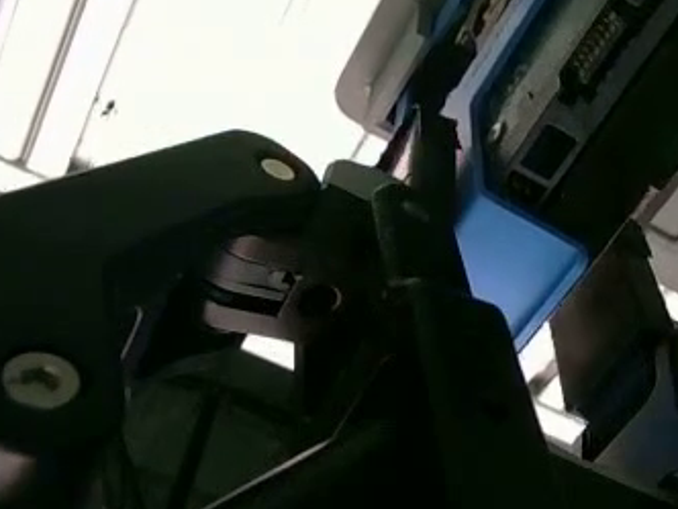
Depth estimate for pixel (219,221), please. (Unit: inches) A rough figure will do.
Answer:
That's 4 in.
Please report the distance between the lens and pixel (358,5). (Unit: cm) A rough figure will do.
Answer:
About 27 cm from the camera.
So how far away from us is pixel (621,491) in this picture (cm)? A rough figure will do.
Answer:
That's 9 cm.
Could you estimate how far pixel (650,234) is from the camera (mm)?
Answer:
Somewhere near 278 mm.
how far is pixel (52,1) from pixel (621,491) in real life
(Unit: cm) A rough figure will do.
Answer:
25 cm or so.
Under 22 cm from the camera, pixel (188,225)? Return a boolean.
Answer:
True
